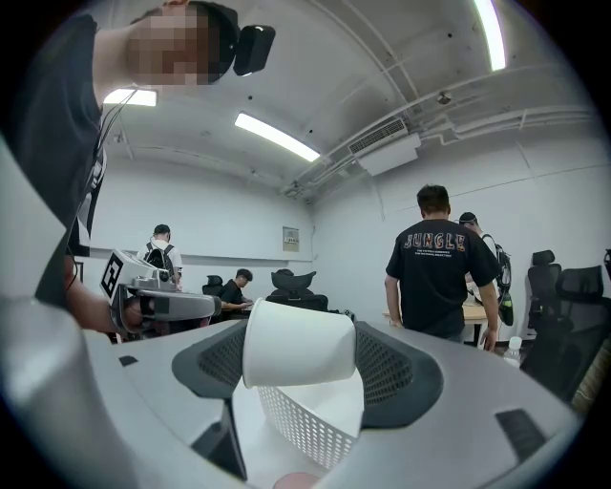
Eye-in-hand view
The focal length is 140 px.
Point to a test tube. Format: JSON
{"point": null}

I'd like the distance from the camera to point (345, 152). (Unit: meters) Format: JSON
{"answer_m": 2.34}

I'm trying to tell which is farther from the camera, point (423, 287) or point (226, 219). Format: JSON
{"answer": "point (226, 219)"}

Give a pixel on a white cup, and its distance along the optical axis in meters. Format: JSON
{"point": [300, 353], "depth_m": 0.08}

